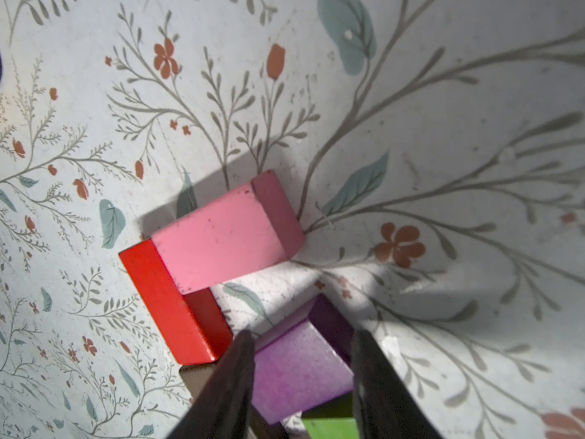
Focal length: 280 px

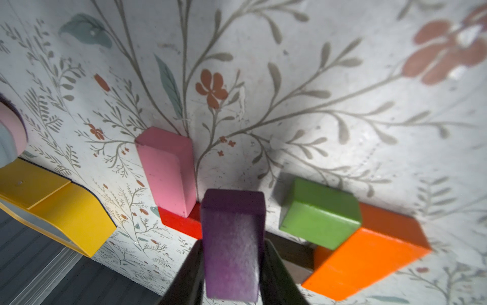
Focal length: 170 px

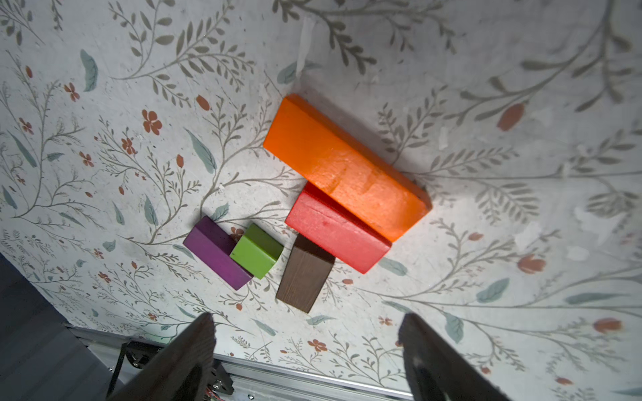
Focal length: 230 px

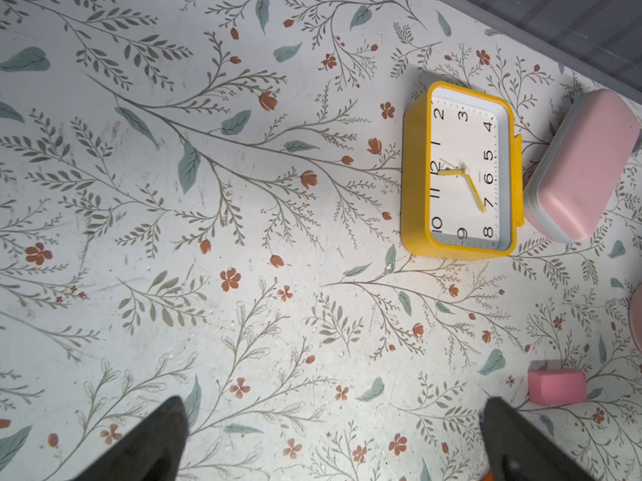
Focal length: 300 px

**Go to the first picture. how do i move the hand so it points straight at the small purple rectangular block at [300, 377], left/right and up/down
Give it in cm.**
left by 0.3; down by 2.1

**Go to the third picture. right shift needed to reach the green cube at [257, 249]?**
nope

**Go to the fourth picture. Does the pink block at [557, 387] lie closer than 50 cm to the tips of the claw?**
yep

